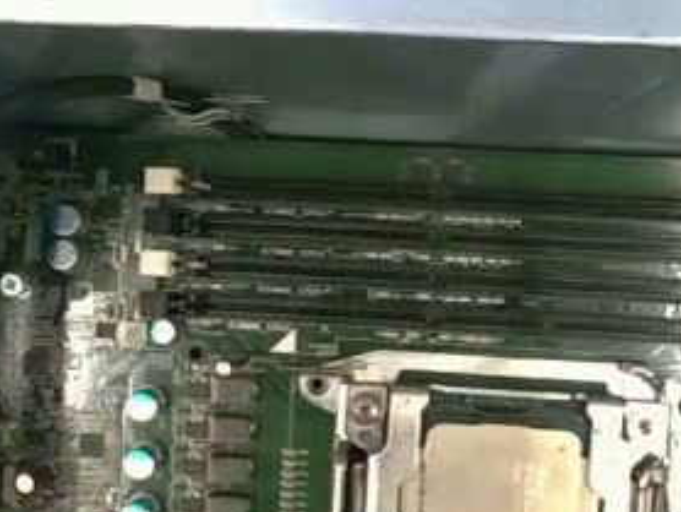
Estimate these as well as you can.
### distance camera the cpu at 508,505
24.8cm

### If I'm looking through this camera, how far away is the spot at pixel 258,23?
10.6cm

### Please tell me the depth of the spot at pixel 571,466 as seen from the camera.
24.9cm

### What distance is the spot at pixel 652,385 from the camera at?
25.5cm

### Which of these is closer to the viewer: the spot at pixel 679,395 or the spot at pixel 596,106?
the spot at pixel 596,106

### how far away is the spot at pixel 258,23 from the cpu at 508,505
17.5cm

